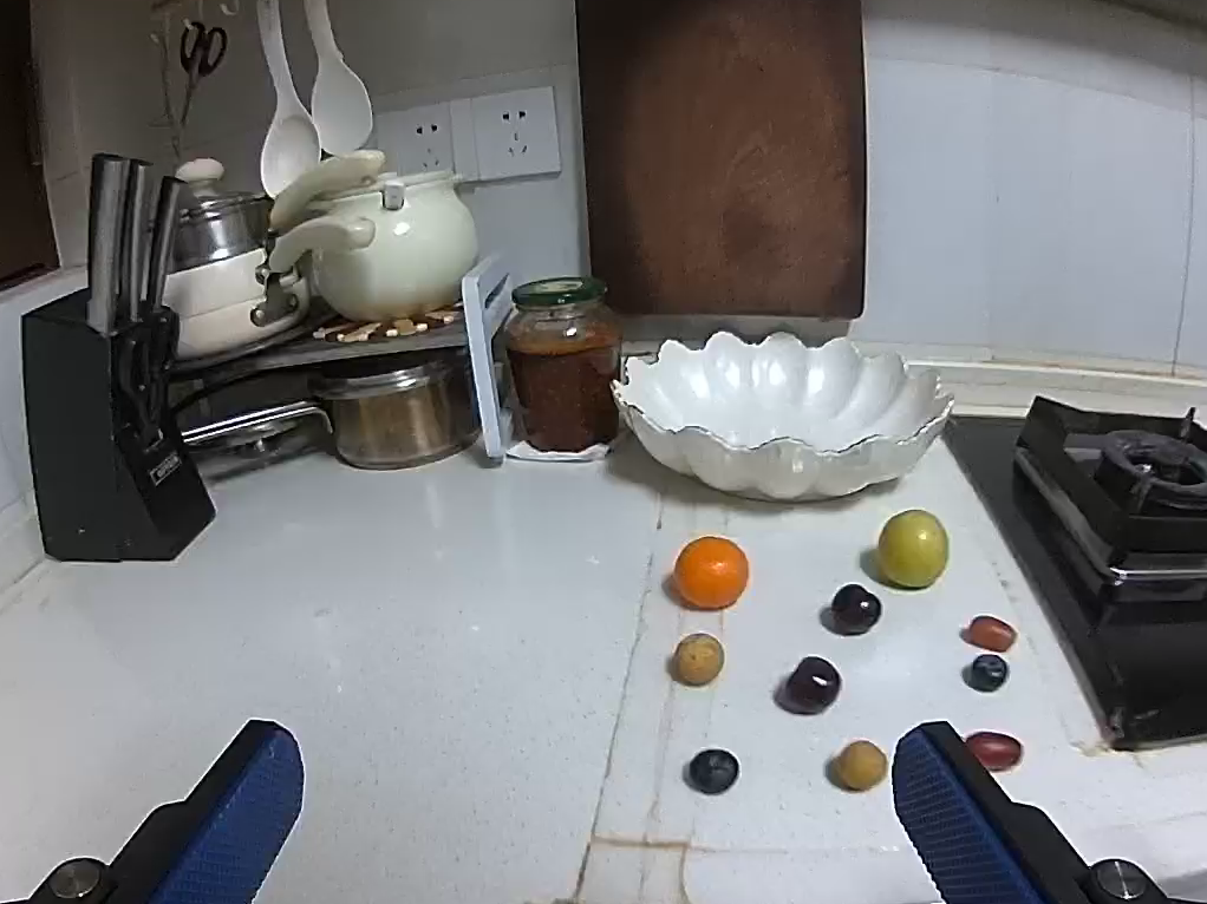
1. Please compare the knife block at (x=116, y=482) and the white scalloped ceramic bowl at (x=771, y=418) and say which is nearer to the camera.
the knife block
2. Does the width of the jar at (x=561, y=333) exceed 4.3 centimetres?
yes
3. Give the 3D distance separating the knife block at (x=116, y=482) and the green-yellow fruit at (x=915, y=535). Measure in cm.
58.3 centimetres
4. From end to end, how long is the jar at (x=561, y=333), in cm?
15.3 centimetres
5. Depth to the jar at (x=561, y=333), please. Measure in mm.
592 millimetres
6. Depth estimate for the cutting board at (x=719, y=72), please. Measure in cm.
56.7 centimetres
